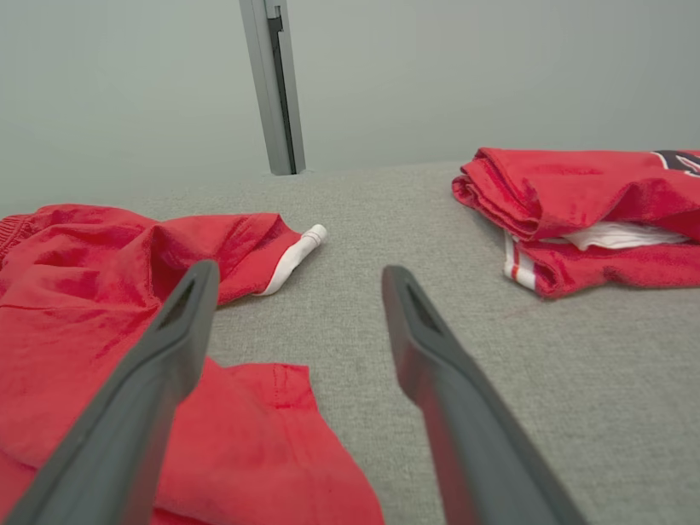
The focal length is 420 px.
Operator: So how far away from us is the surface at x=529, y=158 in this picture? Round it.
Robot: 35 cm
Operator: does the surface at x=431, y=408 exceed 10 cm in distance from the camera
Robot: No
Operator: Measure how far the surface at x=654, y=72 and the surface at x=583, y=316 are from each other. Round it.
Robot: 61 cm
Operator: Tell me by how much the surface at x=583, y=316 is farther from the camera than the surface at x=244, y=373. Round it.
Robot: 4 cm
